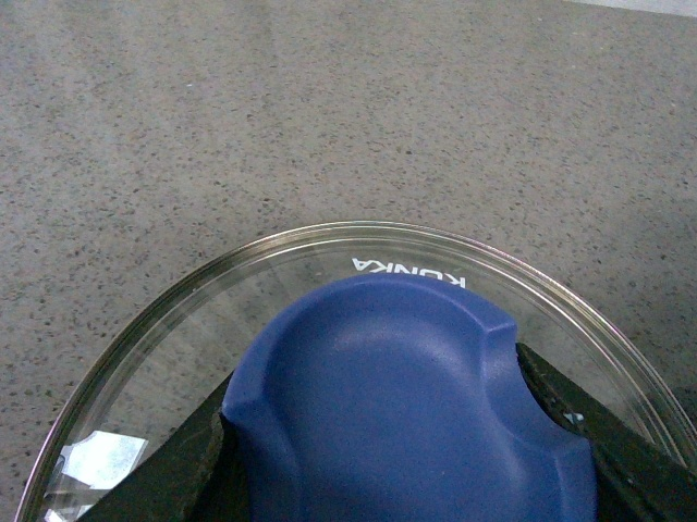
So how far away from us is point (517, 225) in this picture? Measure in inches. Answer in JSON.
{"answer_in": 7.9}
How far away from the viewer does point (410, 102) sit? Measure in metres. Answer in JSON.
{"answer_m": 0.261}
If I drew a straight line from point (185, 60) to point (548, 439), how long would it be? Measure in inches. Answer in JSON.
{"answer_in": 12.1}
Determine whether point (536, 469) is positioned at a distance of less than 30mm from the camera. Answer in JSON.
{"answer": false}
